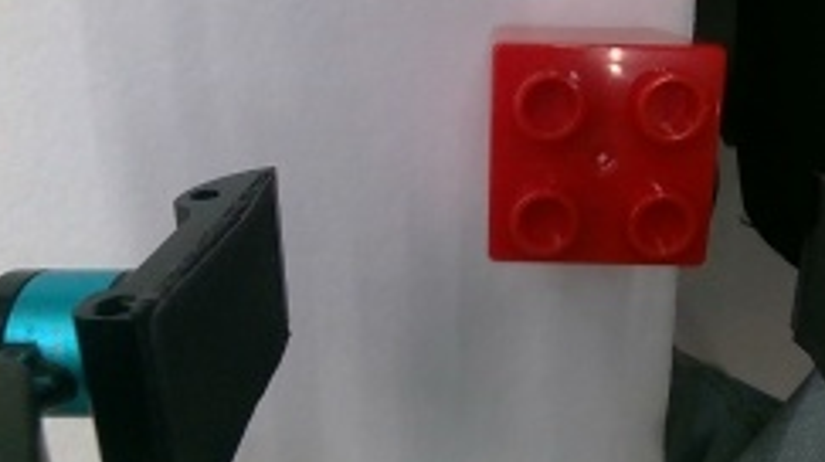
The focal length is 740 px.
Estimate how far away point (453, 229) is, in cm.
14.8
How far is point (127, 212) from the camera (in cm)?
15.2
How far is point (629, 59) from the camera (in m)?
0.10
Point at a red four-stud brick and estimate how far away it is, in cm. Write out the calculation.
Location: (606, 147)
Edges: (490, 149), (718, 149)
Size in pixels = 718 - 490 = 228 px
Actual size ≈ 3.1 cm
Depth = focal length · actual size / size in pixels = 740 · 3.1 / 228 = 10.1 cm
